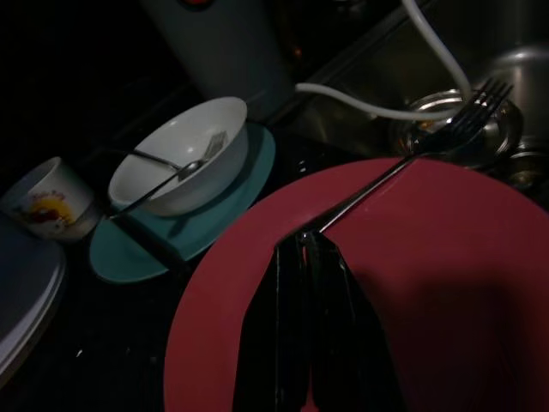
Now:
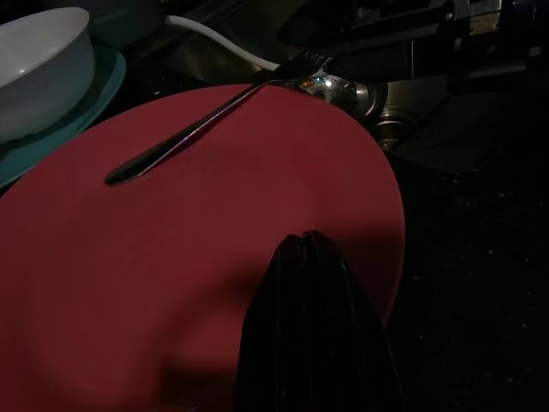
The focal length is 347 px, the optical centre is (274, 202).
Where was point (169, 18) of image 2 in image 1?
[297, 86]
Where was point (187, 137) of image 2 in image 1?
[344, 211]
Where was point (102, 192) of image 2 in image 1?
hidden
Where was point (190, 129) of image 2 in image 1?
[345, 203]
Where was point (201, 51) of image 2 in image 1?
[323, 109]
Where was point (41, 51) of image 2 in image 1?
[204, 134]
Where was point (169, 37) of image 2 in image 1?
[296, 102]
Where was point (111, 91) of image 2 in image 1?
[265, 165]
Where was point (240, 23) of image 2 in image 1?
[357, 78]
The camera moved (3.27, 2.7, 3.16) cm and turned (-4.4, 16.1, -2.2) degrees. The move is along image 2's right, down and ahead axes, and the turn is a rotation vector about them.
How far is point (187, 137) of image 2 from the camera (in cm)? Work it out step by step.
In image 1: (344, 211)
Lens distortion: small
Without the rotation = (344, 211) rotated by (4.4, -16.1, 2.2) degrees = (246, 185)
Parallax in x = 246 - 187 = 59 px
Pixels from centre = 246 - 274 = -28 px
Depth = (focal length * move right - pixels from centre * move ahead) / parallax = (347 * 3.27 - (-28) * 3.16) / 59 = (1134.69 - (-88.48)) / 59 = 1223.17 / 59 = 20.7 cm
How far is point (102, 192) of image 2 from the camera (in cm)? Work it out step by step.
In image 1: hidden, so can't triangulate
Estimated depth ~ 20.8 cm
